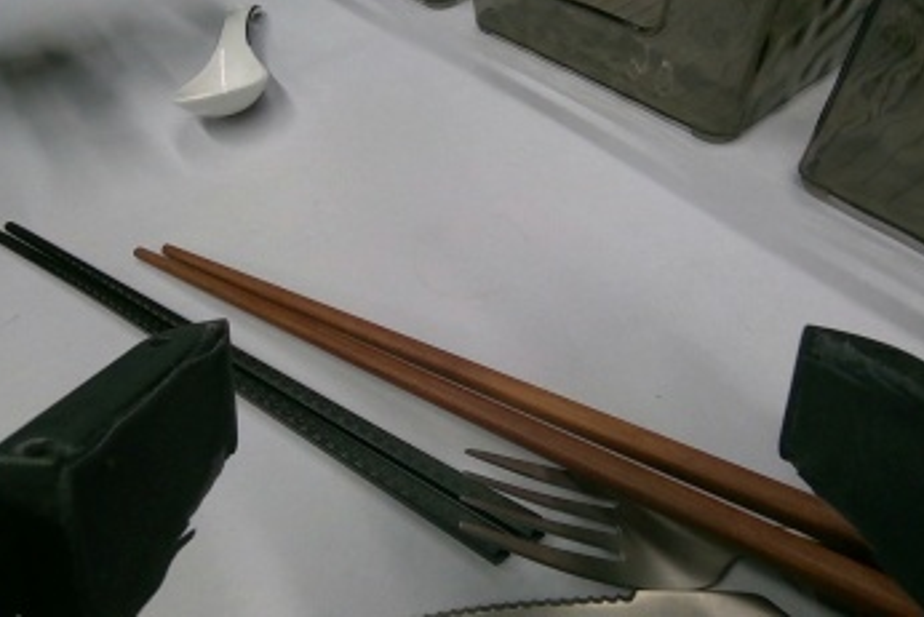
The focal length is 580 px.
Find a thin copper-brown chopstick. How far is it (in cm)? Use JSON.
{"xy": [839, 575], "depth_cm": 11.0}
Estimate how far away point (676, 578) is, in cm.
12.4
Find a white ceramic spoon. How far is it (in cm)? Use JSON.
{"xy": [225, 86], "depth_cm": 26.9}
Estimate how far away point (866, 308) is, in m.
0.163
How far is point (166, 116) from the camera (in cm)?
28.0
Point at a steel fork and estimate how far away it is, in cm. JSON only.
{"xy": [658, 556], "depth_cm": 12.7}
